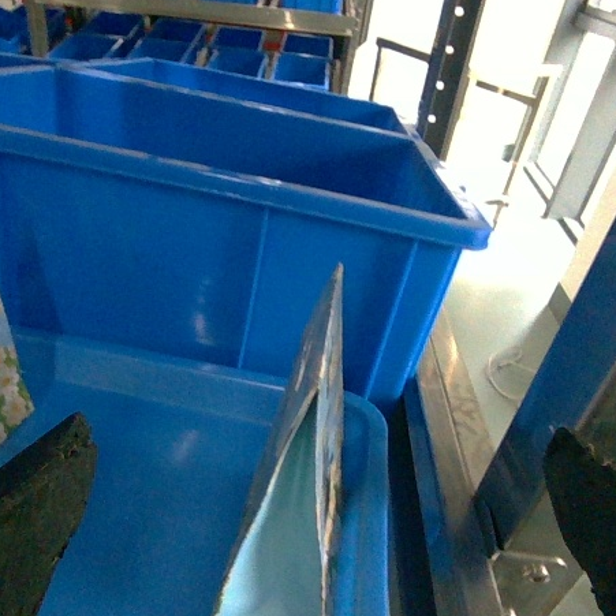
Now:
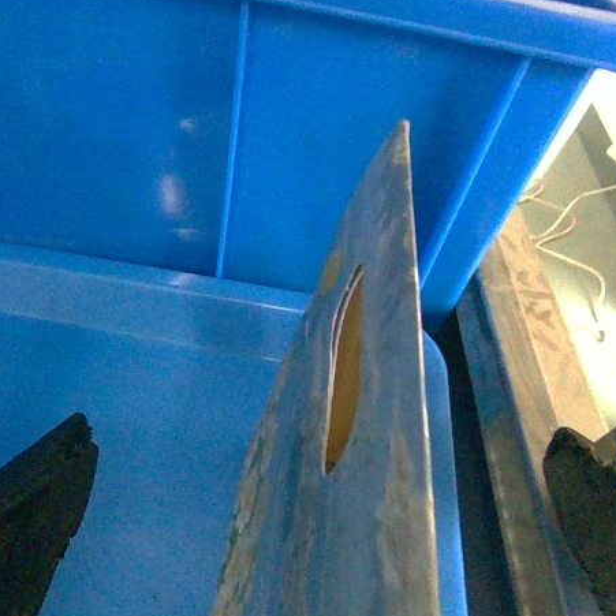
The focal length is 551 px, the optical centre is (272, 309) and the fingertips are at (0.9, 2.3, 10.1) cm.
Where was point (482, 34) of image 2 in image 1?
[391, 228]
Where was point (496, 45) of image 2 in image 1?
[398, 234]
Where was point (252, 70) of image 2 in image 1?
[266, 246]
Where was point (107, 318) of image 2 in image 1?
[158, 392]
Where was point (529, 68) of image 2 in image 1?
[418, 246]
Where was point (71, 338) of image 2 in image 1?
[134, 404]
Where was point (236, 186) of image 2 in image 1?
[254, 313]
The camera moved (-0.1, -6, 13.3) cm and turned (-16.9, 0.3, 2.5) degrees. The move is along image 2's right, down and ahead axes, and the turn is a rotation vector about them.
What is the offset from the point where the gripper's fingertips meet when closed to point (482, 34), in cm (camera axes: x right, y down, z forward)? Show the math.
Same point in image 1: (391, 228)
Lens distortion: small
Corrected for the turn = (391, 228) rotated by (16.9, -0.3, -2.5) degrees = (391, 43)
Parallax in x = 391 − 482 = -91 px
Pixels from centre = 391 − 272 = 119 px
Depth = (focal length × move right − pixels from centre × move ahead) ÷ parallax = (551 × (-0.1) − 119 × 13.3) ÷ (-91) = (-55.1 − 1582.7) ÷ (-91) = -1637.8 ÷ (-91) = 18.0 cm
Right of the camera = (x − centre x) × depth ÷ focal length = (482 − 272) × 18.0 ÷ 551 = 6.9 cm
Down from the camera = (y − centre y) × depth ÷ focal length = (34 − 309) × 18.0 ÷ 551 = -9.0 cm
From the fingertips = (right, down, depth) − fingertips = (6.9, -9.0, 18.0) − (0.9, 2.3, 10.1) = (6.0, -11.3, 7.9) cm
Between the fingers? no
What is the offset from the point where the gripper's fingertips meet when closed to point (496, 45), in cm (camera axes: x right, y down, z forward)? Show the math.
Same point in image 1: (398, 234)
Lens distortion: small
Corrected for the turn = (398, 234) rotated by (16.9, -0.3, -2.5) degrees = (399, 50)
Parallax in x = 399 − 496 = -97 px
Pixels from centre = 399 − 272 = 127 px
Depth = (focal length × move right − pixels from centre × move ahead) ÷ parallax = (551 × (-0.1) − 127 × 13.3) ÷ (-97) = (-55.1 − 1689.1) ÷ (-97) = -1744.2 ÷ (-97) = 18.0 cm
Right of the camera = (x − centre x) × depth ÷ focal length = (496 − 272) × 18.0 ÷ 551 = 7.3 cm
Down from the camera = (y − centre y) × depth ÷ focal length = (45 − 309) × 18.0 ÷ 551 = -8.6 cm
From the fingertips = (right, down, depth) − fingertips = (7.3, -8.6, 18.0) − (0.9, 2.3, 10.1) = (6.4, -10.9, 7.9) cm
Between the fingers? no
